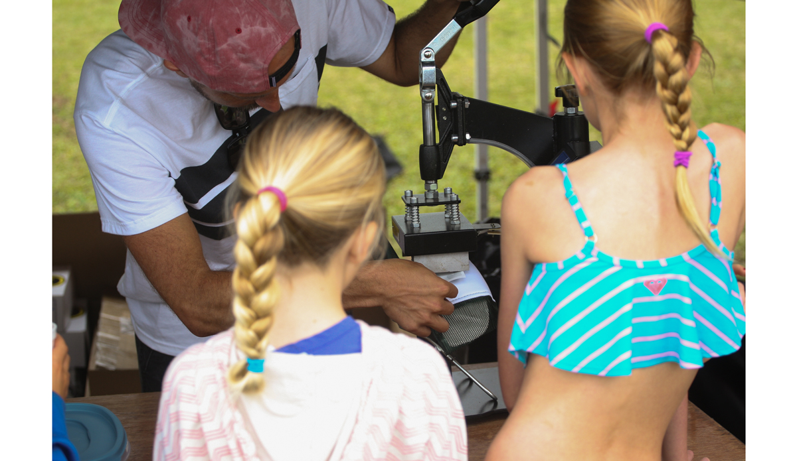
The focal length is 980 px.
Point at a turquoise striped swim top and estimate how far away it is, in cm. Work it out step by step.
Location: (630, 303)
Opposite edges: (513, 327), (736, 284)
Apparent span = sqrt((736 - 513)^2 + (327 - 284)^2) = 227 px
Real span: about 29.7 cm
Depth = focal length * real span / apparent span = 980 * 29.7 / 227 = 128.2 cm
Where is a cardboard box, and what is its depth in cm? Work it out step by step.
Location: (113, 353)
Opposite edges: (111, 393), (115, 298)
Apparent span = sqrt((115 - 111)^2 + (393 - 298)^2) = 95 px
Real span: about 24.0 cm
Depth = focal length * real span / apparent span = 980 * 24.0 / 95 = 247.6 cm
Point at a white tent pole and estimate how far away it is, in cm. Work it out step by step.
Location: (481, 95)
Opposite edges: (481, 18), (481, 219)
Apparent span = 219 - 18 = 201 px
Real span: about 65.1 cm
Depth = focal length * real span / apparent span = 980 * 65.1 / 201 = 317.4 cm
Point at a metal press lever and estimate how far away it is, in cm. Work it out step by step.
Location: (461, 369)
Opposite edges: (421, 337), (497, 400)
Apparent span = sqrt((497 - 421)^2 + (400 - 337)^2) = 99 px
Real span: about 16.9 cm
Depth = focal length * real span / apparent span = 980 * 16.9 / 99 = 167.3 cm
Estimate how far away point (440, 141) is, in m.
1.560
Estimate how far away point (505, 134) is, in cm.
158.8
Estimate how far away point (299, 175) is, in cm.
115.7
